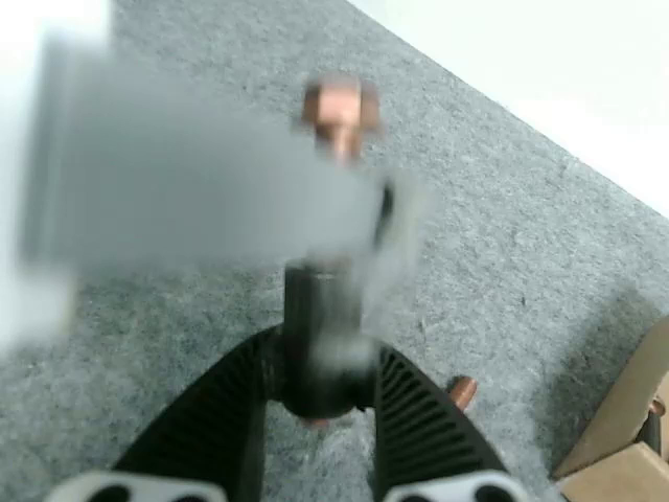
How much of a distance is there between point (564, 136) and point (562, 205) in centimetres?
9.7

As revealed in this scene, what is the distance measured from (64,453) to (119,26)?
31.0 centimetres

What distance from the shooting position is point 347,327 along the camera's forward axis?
0.113 meters

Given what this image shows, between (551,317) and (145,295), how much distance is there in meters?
0.218

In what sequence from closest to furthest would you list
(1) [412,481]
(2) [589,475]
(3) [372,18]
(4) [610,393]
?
(1) [412,481] → (2) [589,475] → (4) [610,393] → (3) [372,18]

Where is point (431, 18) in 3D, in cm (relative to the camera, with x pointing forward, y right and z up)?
(45.6, 8.1, 22.4)

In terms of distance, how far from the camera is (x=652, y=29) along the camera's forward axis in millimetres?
352

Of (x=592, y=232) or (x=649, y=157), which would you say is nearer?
(x=592, y=232)

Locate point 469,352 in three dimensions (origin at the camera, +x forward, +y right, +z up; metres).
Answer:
(0.238, 0.062, -0.051)

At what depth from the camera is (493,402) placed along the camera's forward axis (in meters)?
0.223

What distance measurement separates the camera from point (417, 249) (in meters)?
0.279

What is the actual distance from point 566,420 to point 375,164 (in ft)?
0.630

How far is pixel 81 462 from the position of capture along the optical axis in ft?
0.522

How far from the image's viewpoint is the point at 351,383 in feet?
0.376

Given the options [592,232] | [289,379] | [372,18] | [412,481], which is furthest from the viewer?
[372,18]

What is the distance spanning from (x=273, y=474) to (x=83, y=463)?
0.212 ft

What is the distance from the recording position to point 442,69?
46.4 centimetres

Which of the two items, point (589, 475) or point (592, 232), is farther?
point (592, 232)

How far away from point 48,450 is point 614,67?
0.440 m

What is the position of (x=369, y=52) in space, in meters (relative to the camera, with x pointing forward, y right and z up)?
(0.443, 0.021, 0.186)

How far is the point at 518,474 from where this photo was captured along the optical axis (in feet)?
0.663

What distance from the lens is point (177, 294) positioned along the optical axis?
0.212 m

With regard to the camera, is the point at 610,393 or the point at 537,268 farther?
the point at 537,268
